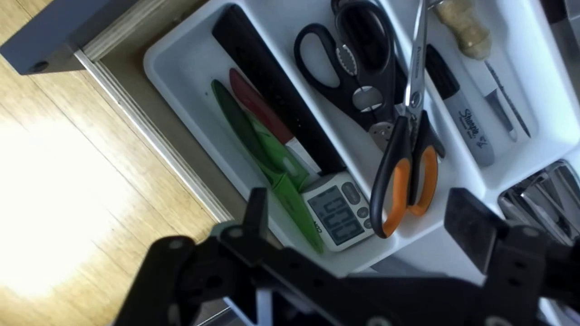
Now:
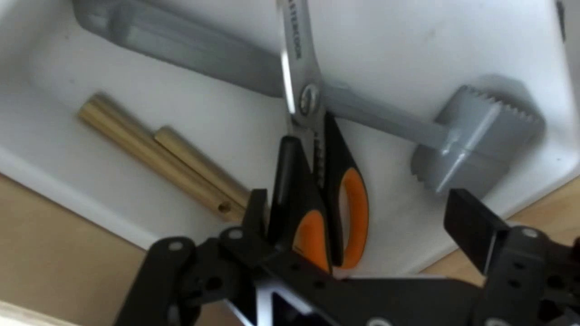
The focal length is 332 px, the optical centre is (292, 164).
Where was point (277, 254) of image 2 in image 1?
on the gripper
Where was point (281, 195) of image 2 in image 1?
moved
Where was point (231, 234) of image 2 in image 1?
on the gripper
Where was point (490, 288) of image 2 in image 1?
on the gripper
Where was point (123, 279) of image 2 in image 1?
out of view
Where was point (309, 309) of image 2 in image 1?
on the gripper
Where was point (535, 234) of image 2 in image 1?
on the gripper
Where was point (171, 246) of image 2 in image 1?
on the gripper
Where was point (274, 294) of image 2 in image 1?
on the gripper
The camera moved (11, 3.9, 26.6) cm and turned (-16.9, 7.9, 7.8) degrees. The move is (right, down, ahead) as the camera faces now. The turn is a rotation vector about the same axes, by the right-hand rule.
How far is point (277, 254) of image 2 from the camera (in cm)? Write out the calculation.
Same point in image 1: it moves with the camera, so can't triangulate
Depth ≈ 9.6 cm
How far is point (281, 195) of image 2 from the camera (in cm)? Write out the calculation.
Same point in image 1: it moved, so can't triangulate
Depth ≈ 13.5 cm
